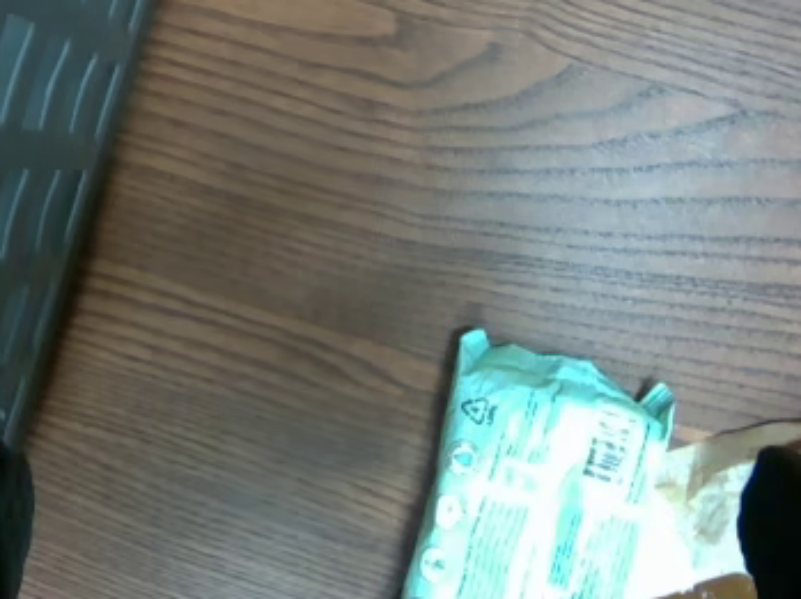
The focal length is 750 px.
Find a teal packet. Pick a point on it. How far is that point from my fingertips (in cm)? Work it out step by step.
Where the fingertips would meet: pixel (366, 481), depth ~ 9.5 cm
Teal packet: pixel (551, 446), depth ~ 25.7 cm
Ahead = object depth - fingertip depth = 25.7 - 9.5 = 16.2 cm
Right of the fingertips ~ 6.2 cm
Down from the fingertips ~ 4.5 cm
Distance = sqrt(ahead**2 + right**2 + down**2) = sqrt(16.2**2 + 6.2**2 + 4.5**2) = 17.9 cm
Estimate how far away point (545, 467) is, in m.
0.257
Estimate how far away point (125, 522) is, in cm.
29.3
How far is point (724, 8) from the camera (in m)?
0.273
